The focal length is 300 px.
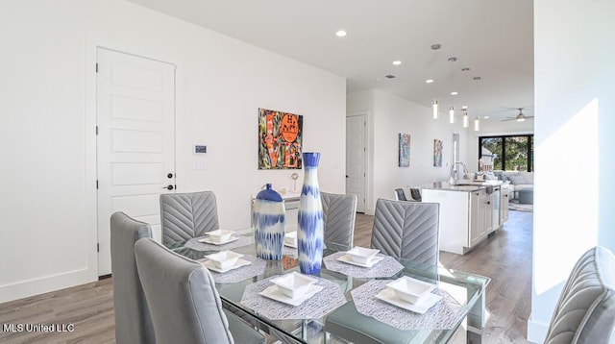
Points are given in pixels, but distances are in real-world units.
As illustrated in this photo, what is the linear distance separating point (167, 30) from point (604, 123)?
154 inches

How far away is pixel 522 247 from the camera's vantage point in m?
4.27

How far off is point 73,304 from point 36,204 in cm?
93

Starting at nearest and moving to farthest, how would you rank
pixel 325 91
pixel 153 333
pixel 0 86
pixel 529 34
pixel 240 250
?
pixel 153 333
pixel 240 250
pixel 0 86
pixel 529 34
pixel 325 91

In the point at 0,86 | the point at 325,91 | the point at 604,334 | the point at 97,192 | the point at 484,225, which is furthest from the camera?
the point at 325,91

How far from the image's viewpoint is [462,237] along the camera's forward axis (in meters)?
3.84

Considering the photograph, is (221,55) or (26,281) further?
(221,55)

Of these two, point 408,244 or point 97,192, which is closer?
point 408,244

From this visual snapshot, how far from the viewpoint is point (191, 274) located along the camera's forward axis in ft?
2.26

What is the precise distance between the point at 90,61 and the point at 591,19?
12.9ft

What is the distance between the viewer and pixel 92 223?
2.87 m

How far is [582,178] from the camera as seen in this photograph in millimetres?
1882

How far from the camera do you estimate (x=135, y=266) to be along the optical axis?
113cm

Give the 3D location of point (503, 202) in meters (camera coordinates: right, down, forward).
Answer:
(3.43, 0.53, 5.22)

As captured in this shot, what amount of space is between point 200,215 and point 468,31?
369 centimetres

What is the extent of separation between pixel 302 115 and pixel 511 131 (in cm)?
976

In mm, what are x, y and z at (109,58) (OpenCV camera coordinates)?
(-1960, -1125, 2936)

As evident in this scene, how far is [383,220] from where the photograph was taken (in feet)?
6.59

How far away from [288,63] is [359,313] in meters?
4.23

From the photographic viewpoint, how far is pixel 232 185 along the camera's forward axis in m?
3.94

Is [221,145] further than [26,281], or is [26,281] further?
[221,145]

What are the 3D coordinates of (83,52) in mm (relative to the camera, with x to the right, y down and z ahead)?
(-2097, -1118, 2777)

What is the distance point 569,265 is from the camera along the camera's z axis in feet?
6.31
